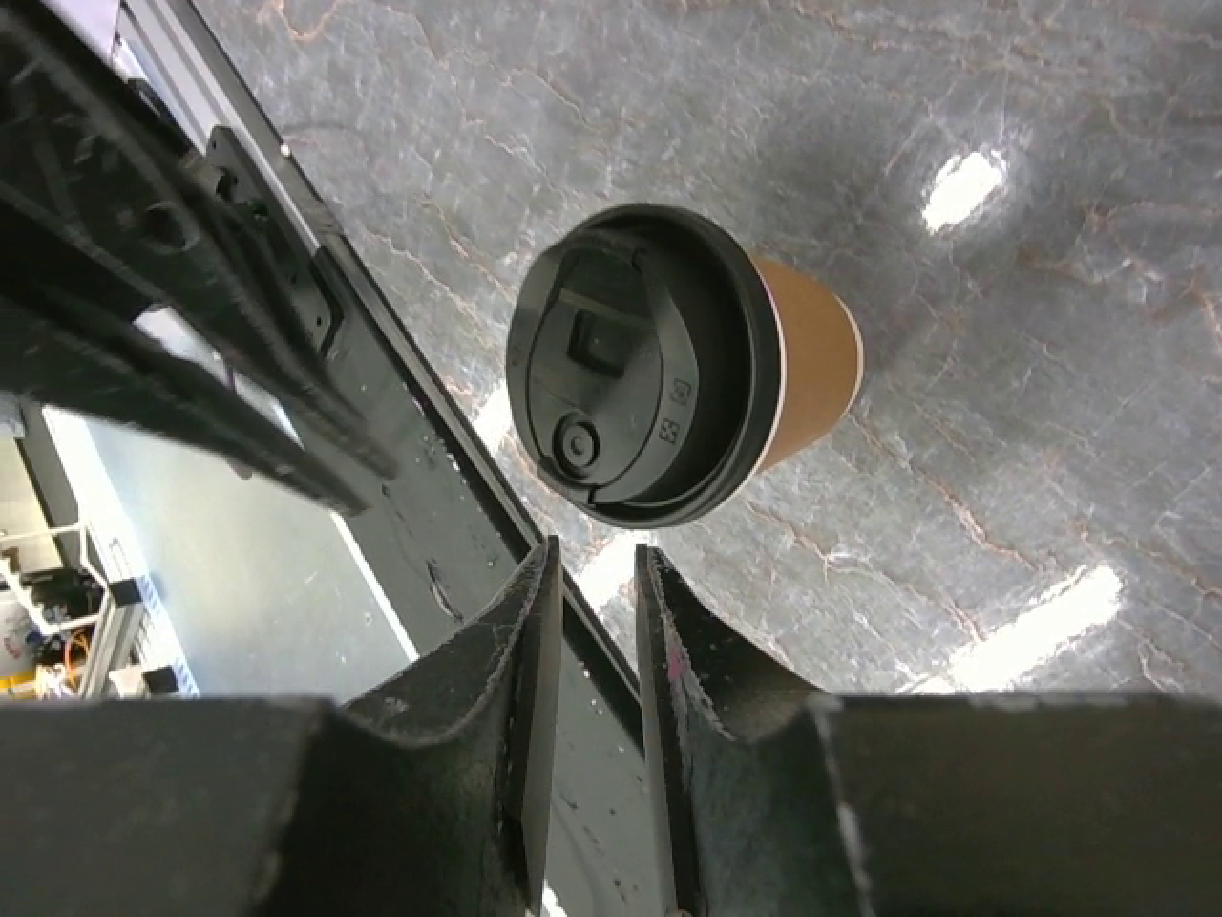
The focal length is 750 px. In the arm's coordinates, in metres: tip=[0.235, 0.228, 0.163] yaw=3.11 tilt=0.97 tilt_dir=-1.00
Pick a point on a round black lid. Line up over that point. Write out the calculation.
Round black lid: pixel (642, 363)
Where the gripper would land: (870, 478)
Offset right in the image: about -0.018 m
Offset up in the image: about 0.039 m
Image right, in the arm's axes = (cos(yaw), sin(yaw)) = (cos(3.11), sin(3.11)) = (-1.000, 0.032)
Image up, in the arm's axes = (-sin(yaw), cos(yaw)) = (-0.032, -1.000)
Move = offset right * image right + offset up * image up = -0.018 * (-1.000, 0.032) + 0.039 * (-0.032, -1.000) = (0.017, -0.040) m
Target = tip + move = (0.235, 0.228) + (0.017, -0.040) = (0.252, 0.188) m
Length of the move = sqrt(0.017^2 + (-0.040)^2) = 0.043 m
Lined up before moving (within 0.02 m)? 0.043 >= 0.02, so no
